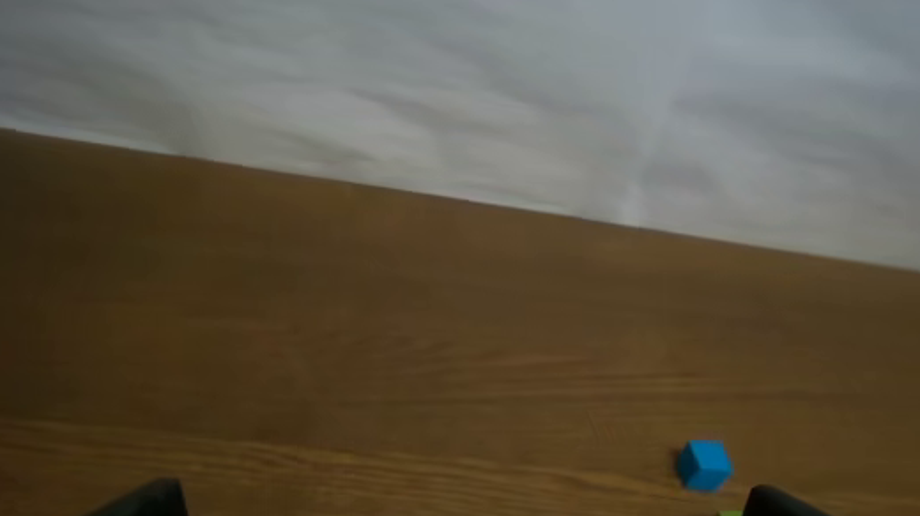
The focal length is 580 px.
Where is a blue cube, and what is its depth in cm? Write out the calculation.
Pixel: (703, 462)
Opposite edges: (704, 440), (704, 490)
Size in the image = 490 − 440 = 50 px
Actual size ≈ 3.7 cm
Depth = focal length × actual size / size in the image = 580 × 3.7 / 50 = 42.9 cm
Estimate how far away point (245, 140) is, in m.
0.654
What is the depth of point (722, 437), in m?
0.480
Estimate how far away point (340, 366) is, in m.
0.463
